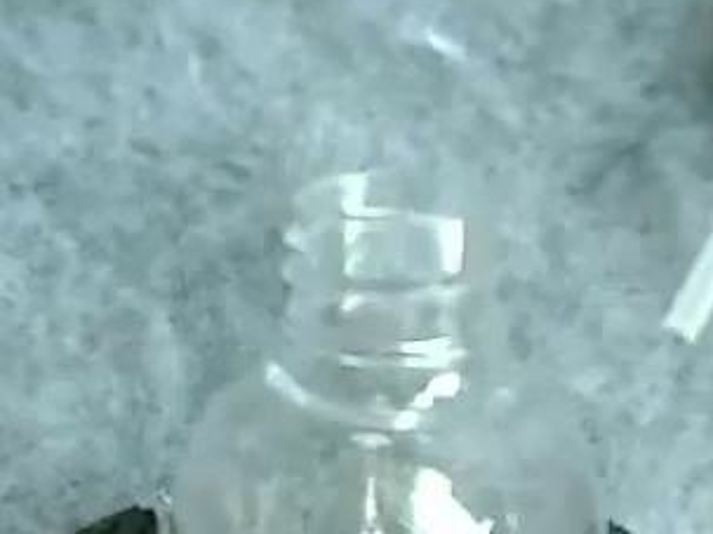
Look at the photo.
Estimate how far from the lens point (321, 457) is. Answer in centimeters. 11.3 centimeters
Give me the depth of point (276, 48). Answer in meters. 0.108 meters
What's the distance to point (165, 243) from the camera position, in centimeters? 11.3 centimeters
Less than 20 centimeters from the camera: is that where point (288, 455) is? yes
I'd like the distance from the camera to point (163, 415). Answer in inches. 4.6 inches
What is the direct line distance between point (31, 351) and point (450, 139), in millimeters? 51 millimeters
